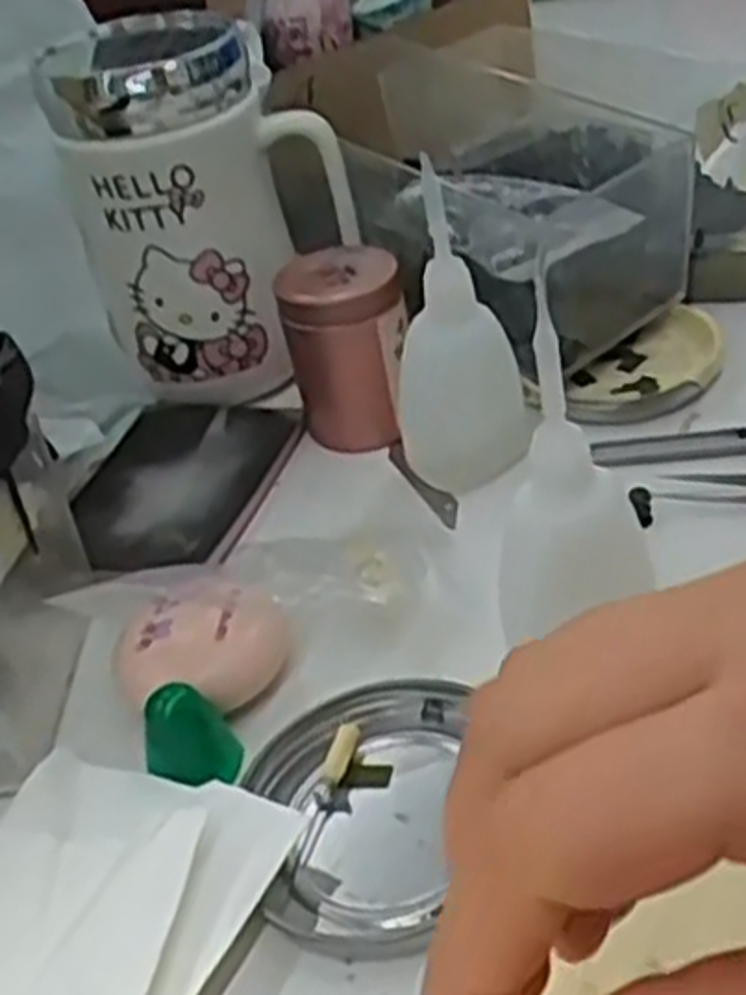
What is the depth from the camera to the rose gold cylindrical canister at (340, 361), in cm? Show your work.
Edges: (330, 246), (369, 451)
True size across the line of sight ≈ 7.7 cm
Size in the image = √((369 - 330)² + (451 - 246)²) = 209 px
Focal length ≈ 1220 px
Distance = focal length × true size / size in the image = 1220 × 7.7 / 209 = 44.9 cm
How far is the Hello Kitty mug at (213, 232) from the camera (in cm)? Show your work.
Edges: (143, 14), (268, 395)
True size across the line of sight ≈ 15.4 cm
Size in the image = √((268 - 143)² + (395 - 14)²) = 401 px
Distance = focal length × true size / size in the image = 1220 × 15.4 / 401 = 46.9 cm
